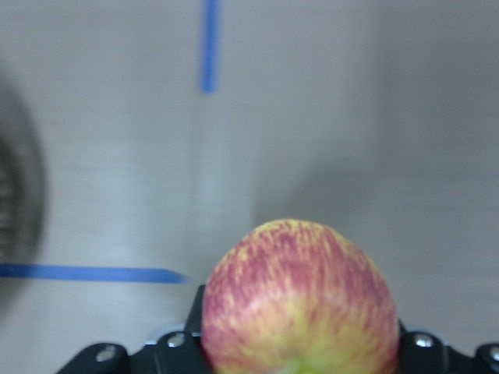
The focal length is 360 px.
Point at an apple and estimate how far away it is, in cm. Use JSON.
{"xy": [297, 301], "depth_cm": 9.2}
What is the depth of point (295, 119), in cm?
21.0
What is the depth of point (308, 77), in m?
0.21
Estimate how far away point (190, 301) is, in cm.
22.0
